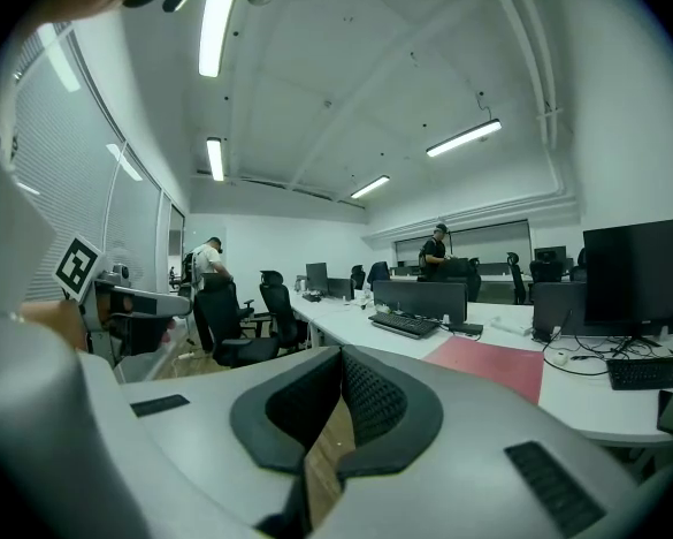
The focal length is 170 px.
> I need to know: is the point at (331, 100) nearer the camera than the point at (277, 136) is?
Yes
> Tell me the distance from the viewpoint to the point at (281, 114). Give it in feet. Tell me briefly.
Roughly 7.0 ft from the viewpoint.
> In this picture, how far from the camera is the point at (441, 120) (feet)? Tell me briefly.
6.5 ft, roughly.
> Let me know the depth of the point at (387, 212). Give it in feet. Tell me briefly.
Around 16.4 ft.
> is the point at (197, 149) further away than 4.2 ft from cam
Yes
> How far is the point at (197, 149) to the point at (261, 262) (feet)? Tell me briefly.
That's roughly 9.4 ft.
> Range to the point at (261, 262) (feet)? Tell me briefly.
Its depth is about 12.9 ft.
